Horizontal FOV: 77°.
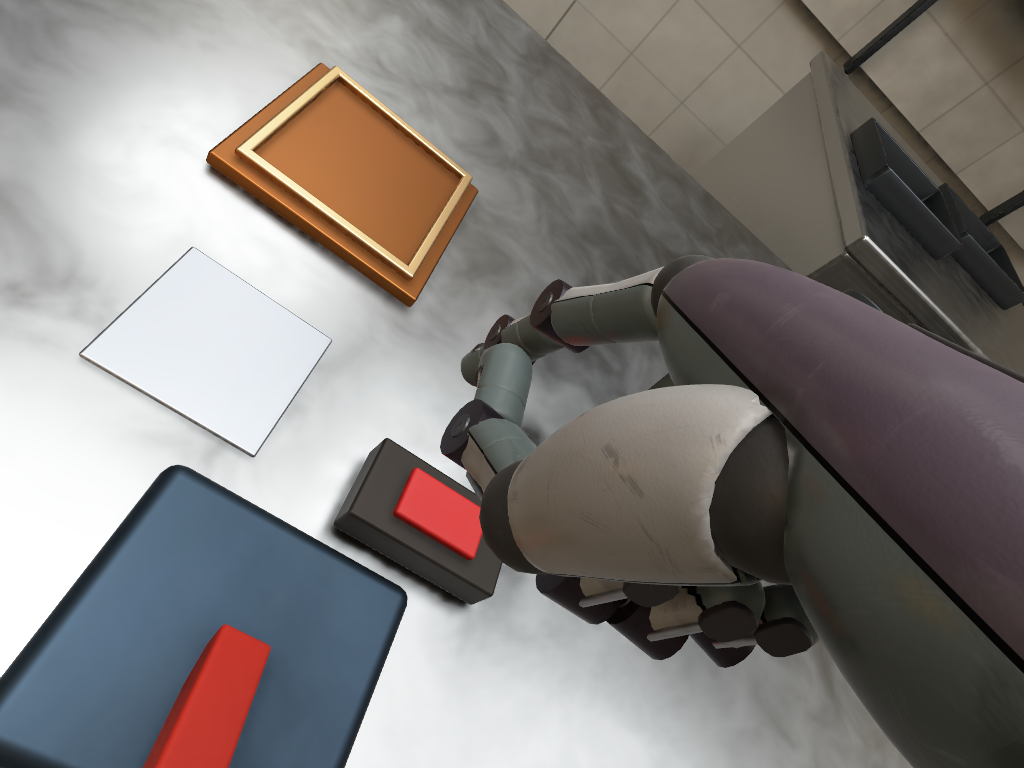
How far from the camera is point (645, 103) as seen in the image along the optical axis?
277.1 cm

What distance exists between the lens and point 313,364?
36.3 cm

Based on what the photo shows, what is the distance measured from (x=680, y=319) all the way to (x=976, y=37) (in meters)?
2.94

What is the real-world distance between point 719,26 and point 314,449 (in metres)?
2.74

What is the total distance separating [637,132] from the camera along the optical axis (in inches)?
31.45

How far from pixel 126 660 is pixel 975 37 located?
117.87 inches

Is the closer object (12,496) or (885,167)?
(12,496)

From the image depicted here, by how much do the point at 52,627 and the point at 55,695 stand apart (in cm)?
2.3

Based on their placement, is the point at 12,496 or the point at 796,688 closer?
the point at 12,496

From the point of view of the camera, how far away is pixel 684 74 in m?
2.65

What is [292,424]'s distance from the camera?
342 mm

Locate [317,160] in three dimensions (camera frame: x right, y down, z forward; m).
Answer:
(-0.130, -0.149, 0.430)

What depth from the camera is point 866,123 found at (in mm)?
1521

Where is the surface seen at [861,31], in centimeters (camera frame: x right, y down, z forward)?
(126.5, -127.6, 233.1)

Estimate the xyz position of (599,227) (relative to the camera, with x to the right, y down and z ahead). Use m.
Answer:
(0.086, -0.154, 0.633)

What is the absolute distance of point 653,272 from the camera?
14.0 cm

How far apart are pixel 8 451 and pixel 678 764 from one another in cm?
38.6

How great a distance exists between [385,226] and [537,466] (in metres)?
0.36

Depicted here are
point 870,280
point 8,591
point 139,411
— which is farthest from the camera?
point 870,280

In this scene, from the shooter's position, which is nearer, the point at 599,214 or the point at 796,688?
the point at 796,688

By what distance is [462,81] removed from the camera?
608 millimetres

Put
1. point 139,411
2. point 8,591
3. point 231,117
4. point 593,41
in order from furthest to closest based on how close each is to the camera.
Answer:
point 593,41 → point 231,117 → point 139,411 → point 8,591

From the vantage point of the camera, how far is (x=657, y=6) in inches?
98.63
